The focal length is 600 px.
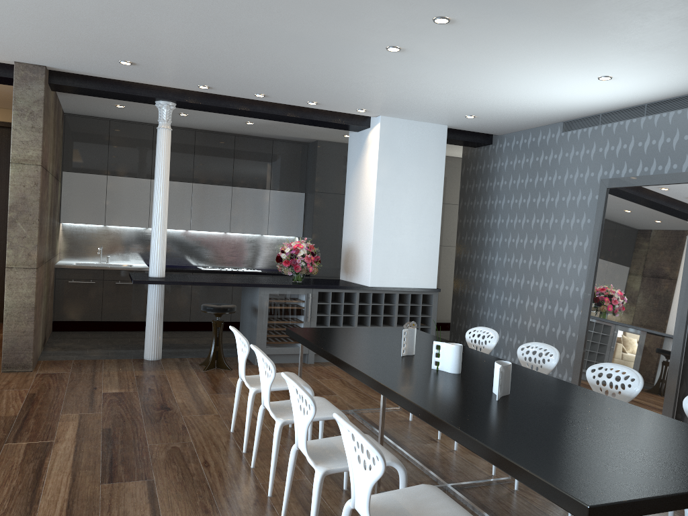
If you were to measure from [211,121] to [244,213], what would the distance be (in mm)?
1630

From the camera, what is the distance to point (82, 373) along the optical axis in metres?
5.93

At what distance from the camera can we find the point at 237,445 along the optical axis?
4.24m

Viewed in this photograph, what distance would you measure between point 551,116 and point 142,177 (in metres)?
5.67

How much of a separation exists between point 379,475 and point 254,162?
25.2 ft

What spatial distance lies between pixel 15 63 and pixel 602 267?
6110 mm

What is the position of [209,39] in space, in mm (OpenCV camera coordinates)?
(-1046, -1707, 4649)

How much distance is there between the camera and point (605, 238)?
20.0ft

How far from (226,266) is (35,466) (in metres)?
5.86

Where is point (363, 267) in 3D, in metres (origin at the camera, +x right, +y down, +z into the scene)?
(0.24, 0.11, 7.42)

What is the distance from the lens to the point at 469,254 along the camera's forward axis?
8.46 metres

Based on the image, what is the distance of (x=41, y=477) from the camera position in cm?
351

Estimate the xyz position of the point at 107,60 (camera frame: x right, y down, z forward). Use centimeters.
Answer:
(-216, -181, 544)

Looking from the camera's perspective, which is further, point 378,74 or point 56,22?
point 378,74

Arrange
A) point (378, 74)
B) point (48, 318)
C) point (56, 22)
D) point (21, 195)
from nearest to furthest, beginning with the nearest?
point (56, 22) → point (378, 74) → point (21, 195) → point (48, 318)

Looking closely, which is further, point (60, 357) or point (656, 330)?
point (60, 357)

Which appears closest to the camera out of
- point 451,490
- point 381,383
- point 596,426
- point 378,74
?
point 596,426

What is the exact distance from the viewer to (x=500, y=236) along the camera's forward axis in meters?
7.83

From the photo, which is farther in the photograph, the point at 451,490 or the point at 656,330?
the point at 656,330

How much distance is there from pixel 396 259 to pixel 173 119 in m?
3.69

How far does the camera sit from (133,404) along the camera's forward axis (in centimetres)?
504

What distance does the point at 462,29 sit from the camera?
409 centimetres

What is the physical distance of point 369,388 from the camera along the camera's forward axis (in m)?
6.05
